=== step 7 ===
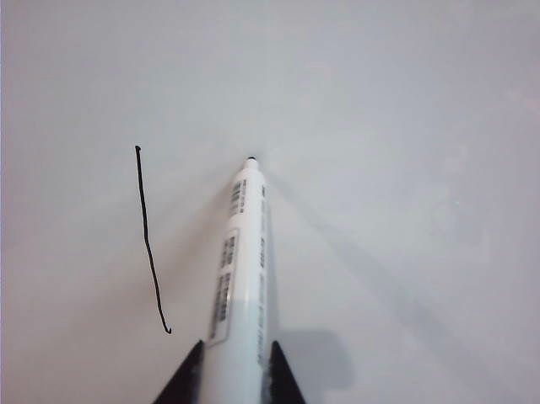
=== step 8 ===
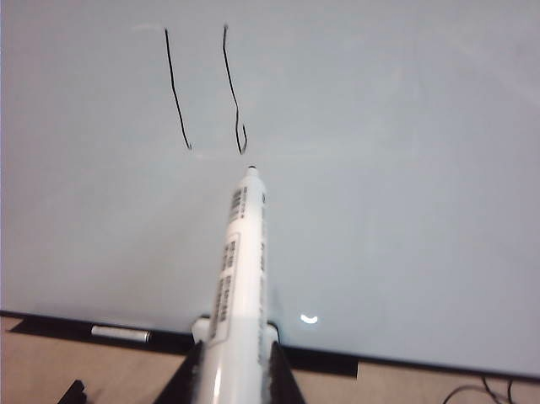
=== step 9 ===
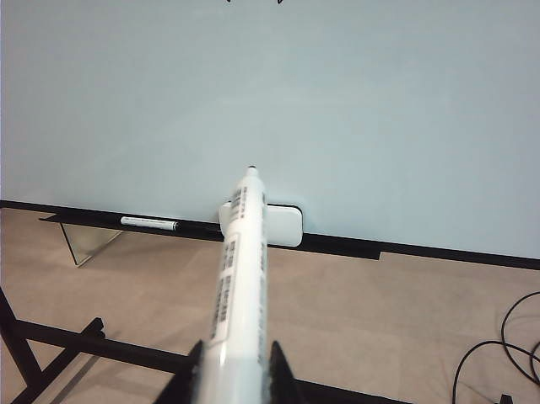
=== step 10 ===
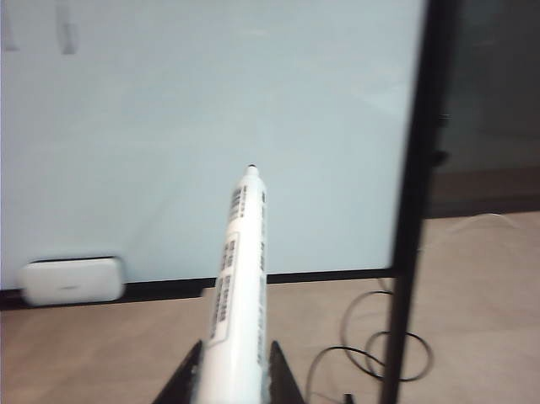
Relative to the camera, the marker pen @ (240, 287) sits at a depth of 0.10 m.
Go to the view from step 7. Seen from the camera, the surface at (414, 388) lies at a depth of 0.21 m.
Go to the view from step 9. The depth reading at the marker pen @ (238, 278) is 0.11 m.
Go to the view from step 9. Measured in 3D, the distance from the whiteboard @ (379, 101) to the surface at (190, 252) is 1.51 m.
